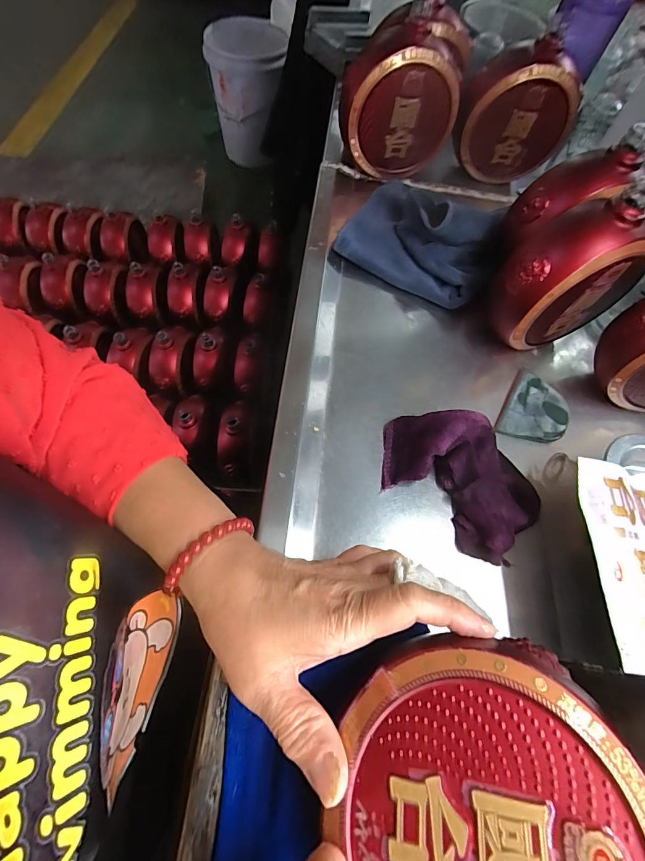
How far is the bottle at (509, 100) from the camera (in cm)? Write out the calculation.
Opposite edges: (516, 44), (515, 180)
Actual size ~ 17.2 cm
Size in pixels = sqrt((516 - 515)**2 + (180 - 44)**2) = 136 px
Focal length ~ 380 px
Distance = focal length * actual size / size in pixels = 380 * 17.2 / 136 = 48.1 cm
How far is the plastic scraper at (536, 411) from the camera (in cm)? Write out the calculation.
Opposite edges: (532, 373), (506, 436)
Actual size ~ 6.7 cm
Size in pixels = sqrt((532 - 506)**2 + (436 - 373)**2) = 68 px
Distance = focal length * actual size / size in pixels = 380 * 6.7 / 68 = 37.4 cm
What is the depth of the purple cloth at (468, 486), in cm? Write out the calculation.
Opposite edges: (392, 419), (527, 528)
Actual size ~ 14.7 cm
Size in pixels = sqrt((527 - 392)**2 + (528 - 419)**2) = 174 px
Distance = focal length * actual size / size in pixels = 380 * 14.7 / 174 = 32.1 cm
